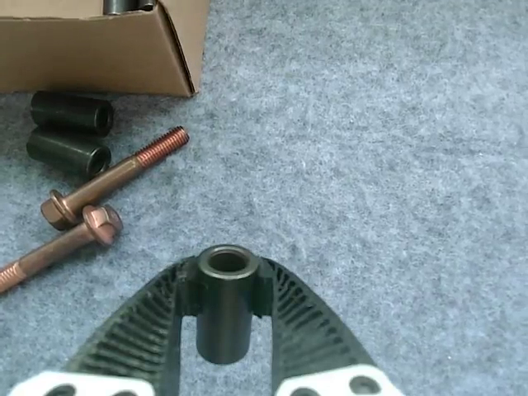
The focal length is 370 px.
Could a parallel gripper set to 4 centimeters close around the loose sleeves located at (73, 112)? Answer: yes
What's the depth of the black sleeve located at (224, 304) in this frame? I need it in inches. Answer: 4.2 inches
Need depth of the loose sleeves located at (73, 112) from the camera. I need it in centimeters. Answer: 18.2 centimeters
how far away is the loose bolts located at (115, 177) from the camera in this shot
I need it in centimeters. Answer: 17.6 centimeters
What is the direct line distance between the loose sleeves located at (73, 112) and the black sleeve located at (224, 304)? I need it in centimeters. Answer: 13.0 centimeters
